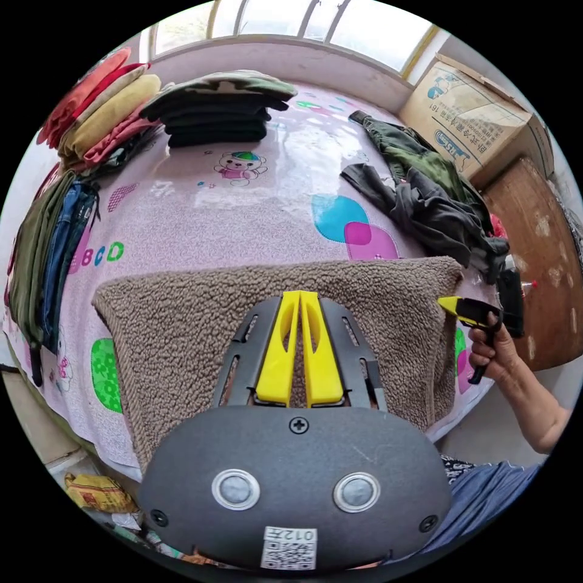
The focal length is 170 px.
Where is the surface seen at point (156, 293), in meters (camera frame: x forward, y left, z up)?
(0.163, 0.163, 0.005)

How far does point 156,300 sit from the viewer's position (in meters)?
0.16

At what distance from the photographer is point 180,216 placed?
9.18 inches

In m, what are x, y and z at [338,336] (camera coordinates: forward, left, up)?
(0.087, -0.023, -0.020)

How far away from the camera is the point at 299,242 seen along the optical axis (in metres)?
0.27

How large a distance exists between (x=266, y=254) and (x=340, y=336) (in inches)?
7.62

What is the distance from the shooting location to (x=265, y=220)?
264 millimetres

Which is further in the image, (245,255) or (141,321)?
(245,255)

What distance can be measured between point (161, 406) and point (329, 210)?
1.289ft

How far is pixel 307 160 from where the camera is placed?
33.3 cm

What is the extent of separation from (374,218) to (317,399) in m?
0.37

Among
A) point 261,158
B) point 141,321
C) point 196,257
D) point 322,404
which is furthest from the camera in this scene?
point 261,158

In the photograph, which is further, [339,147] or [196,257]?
[339,147]

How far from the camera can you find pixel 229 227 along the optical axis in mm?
247

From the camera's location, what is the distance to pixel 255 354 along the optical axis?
0.252 ft

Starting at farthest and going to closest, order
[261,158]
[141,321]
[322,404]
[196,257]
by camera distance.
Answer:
[261,158] > [196,257] > [141,321] > [322,404]

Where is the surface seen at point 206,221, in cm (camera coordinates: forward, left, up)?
(24.1, 14.4, 12.2)

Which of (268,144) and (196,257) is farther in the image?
(268,144)

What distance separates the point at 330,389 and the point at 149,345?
0.20m

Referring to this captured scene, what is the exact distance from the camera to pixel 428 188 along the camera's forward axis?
0.28 meters

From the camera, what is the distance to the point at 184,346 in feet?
0.52

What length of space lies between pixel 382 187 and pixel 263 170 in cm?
26.5

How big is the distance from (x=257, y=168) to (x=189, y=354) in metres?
0.36
